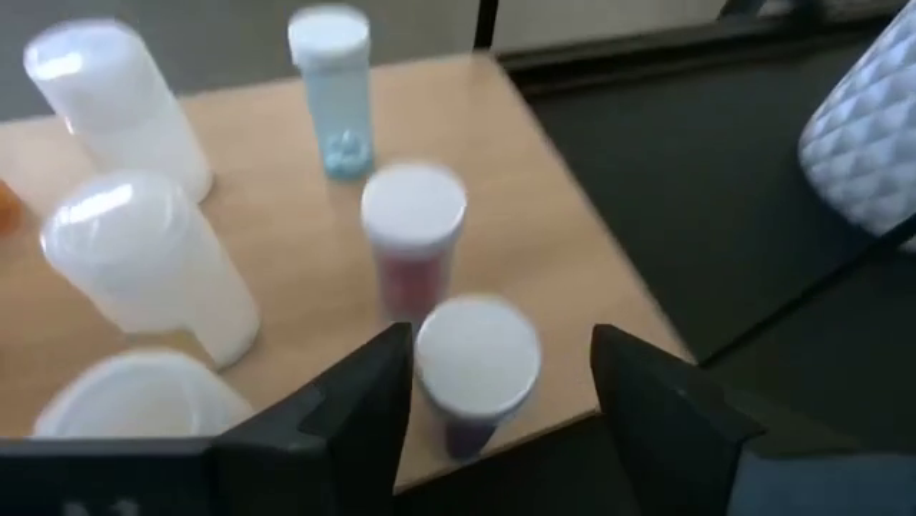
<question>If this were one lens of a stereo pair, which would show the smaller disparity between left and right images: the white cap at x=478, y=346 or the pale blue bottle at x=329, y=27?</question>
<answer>The pale blue bottle</answer>
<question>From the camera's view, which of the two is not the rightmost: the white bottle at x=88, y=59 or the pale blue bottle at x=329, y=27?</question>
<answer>The white bottle</answer>
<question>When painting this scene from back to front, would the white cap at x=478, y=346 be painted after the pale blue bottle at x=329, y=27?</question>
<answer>Yes</answer>
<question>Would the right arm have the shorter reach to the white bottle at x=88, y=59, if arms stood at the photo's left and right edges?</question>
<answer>No</answer>
